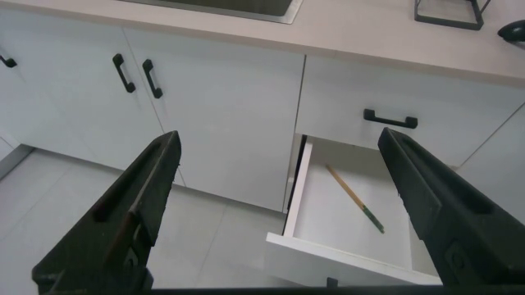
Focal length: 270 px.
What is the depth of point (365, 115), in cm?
55.2
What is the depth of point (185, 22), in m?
0.521
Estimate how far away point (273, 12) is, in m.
0.549
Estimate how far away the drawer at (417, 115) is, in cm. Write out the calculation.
Physical size: about 37.7 cm
Edges: (301, 97), (495, 128)
Apparent size = sqrt((495 - 301)^2 + (128 - 97)^2) = 196 px
Depth = focal length * physical size / apparent size = 270 * 37.7 / 196 = 51.9 cm
